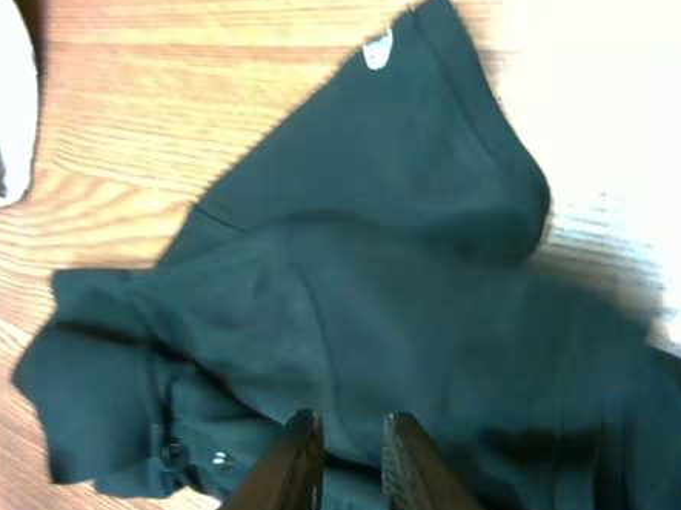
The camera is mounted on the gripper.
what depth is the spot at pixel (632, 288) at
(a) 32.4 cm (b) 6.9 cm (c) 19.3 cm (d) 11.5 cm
(c)
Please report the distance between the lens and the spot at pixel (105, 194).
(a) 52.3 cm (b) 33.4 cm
(b)
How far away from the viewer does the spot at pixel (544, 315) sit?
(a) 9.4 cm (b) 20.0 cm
(b)
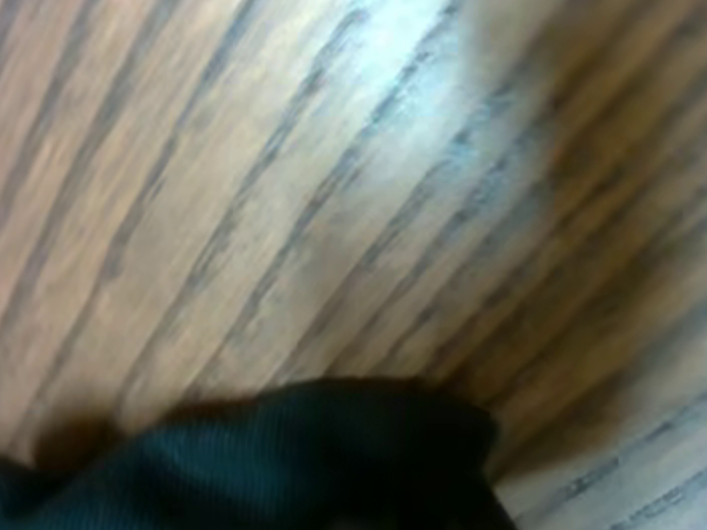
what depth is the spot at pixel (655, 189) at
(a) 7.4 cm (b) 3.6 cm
(a)
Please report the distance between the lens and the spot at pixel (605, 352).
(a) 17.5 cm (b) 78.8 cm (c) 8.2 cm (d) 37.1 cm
(c)
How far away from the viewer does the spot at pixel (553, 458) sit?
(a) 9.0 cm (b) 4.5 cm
(a)
